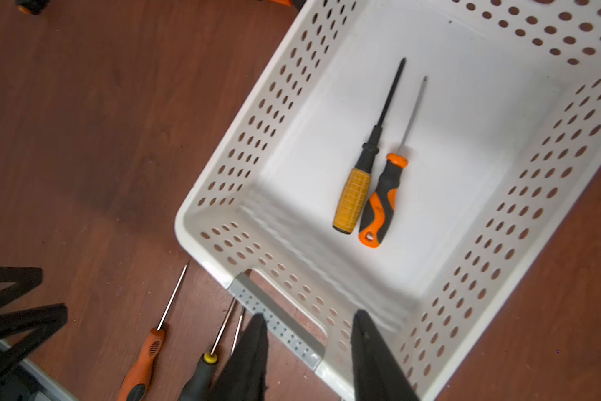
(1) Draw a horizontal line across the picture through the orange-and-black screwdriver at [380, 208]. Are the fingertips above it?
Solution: No.
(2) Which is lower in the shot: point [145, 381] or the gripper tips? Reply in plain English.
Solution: In the shot, point [145, 381] appears lower than the gripper tips.
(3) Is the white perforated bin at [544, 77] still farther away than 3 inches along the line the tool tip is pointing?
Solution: yes
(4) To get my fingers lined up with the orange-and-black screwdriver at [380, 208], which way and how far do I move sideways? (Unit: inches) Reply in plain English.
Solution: Lining my fingers up with the orange-and-black screwdriver at [380, 208] takes a sideways move of 2.4 inches right.
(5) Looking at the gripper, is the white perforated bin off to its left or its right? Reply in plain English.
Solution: To bring the tool in line with the white perforated bin, nudge it right.
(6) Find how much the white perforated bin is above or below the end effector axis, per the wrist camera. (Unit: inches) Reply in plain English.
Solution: In the wrist camera image, the vertical offset of the white perforated bin from the gripper's pointing line is 1.7 inches up.
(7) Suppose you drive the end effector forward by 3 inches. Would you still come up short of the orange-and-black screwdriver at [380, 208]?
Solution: yes
